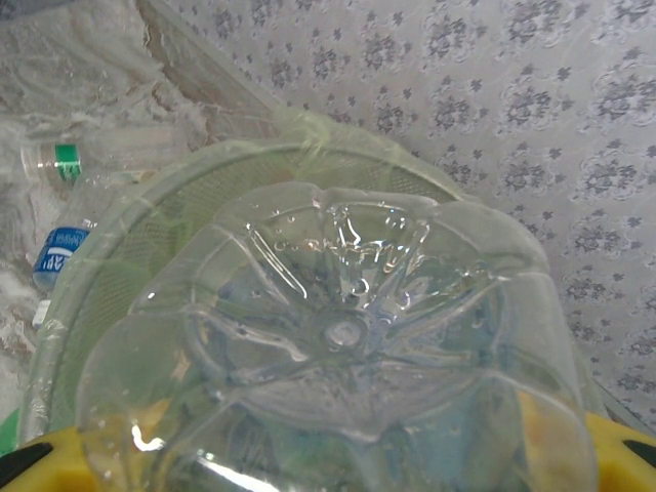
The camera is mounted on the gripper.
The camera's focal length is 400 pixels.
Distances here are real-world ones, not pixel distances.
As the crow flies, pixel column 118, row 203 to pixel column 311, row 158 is 9.9 cm.
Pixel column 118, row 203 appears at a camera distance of 16.8 cm.
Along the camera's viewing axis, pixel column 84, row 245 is 15.6 cm out.
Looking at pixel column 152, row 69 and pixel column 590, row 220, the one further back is pixel column 152, row 69.
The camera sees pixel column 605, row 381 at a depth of 61.4 cm.
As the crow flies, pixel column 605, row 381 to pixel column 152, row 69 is 82.0 cm.
